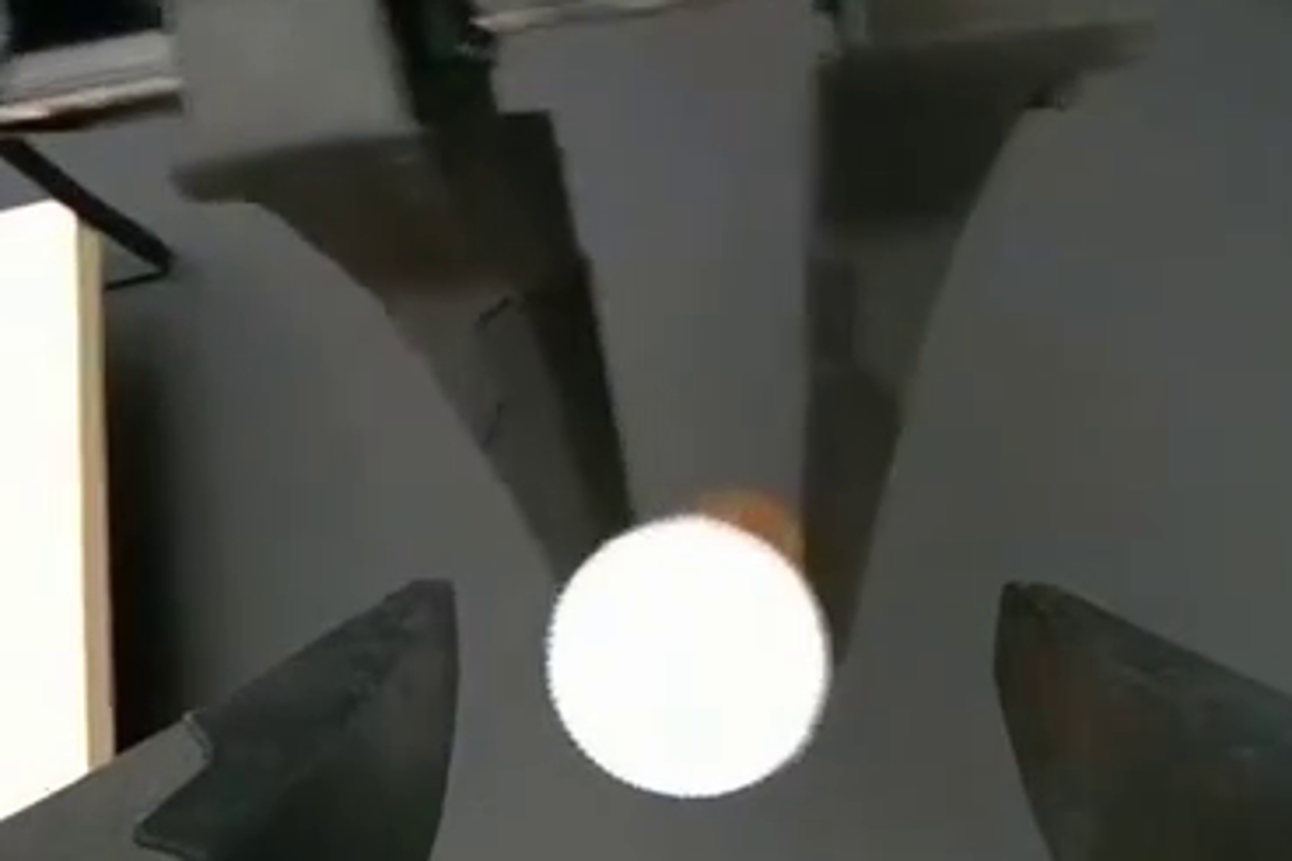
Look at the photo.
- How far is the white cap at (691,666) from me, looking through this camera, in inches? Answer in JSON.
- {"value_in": 4.1}
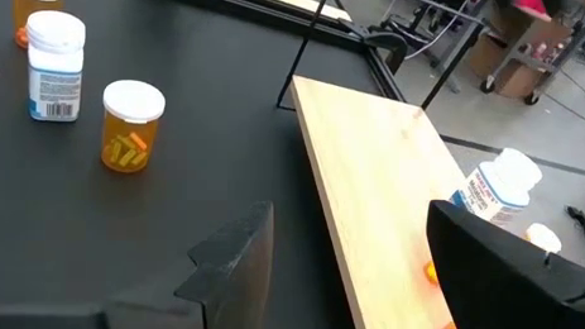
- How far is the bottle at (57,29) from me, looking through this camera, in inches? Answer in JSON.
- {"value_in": 12.4}
